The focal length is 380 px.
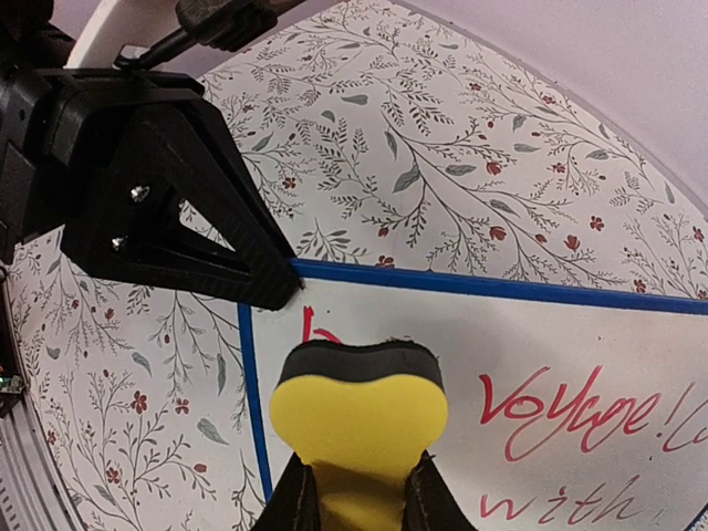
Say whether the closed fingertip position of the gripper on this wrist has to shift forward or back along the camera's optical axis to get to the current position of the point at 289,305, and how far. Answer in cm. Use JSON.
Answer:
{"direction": "forward", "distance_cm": 4.2}

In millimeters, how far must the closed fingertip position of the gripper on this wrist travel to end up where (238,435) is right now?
211

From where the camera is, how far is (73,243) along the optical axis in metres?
0.109

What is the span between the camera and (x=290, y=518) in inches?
2.58

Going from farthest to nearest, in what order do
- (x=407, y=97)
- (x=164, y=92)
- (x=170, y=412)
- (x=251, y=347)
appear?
(x=407, y=97), (x=170, y=412), (x=251, y=347), (x=164, y=92)

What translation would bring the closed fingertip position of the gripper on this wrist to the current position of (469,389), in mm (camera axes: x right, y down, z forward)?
(42, -4, 41)

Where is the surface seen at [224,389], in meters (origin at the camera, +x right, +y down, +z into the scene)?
(-0.106, 0.102, 0.281)

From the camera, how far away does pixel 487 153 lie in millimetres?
356

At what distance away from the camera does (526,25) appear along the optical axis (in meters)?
0.395

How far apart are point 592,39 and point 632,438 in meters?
0.428

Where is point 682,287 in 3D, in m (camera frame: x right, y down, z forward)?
(0.322, 0.023, 0.275)

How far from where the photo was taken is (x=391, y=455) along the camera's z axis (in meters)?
0.076

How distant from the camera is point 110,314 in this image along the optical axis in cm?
31.8

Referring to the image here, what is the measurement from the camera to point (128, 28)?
0.089 meters

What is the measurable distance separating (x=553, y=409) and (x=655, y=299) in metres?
0.061

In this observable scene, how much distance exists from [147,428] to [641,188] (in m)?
0.542

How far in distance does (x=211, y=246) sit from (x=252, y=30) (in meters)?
0.081

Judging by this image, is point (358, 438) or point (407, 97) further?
point (407, 97)

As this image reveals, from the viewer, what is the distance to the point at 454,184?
0.343 metres

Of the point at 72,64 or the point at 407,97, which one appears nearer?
the point at 72,64

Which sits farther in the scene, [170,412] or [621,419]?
[170,412]

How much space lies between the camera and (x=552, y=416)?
0.437 feet

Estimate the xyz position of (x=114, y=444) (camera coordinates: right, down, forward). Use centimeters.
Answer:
(-21.6, 16.2, 26.4)

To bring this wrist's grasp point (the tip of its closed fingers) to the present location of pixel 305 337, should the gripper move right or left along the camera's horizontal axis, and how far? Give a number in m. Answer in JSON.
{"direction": "left", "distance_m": 0.020}

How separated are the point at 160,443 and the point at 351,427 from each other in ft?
0.904

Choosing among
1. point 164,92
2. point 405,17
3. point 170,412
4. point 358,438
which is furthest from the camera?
point 405,17

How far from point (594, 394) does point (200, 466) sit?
27.8 cm
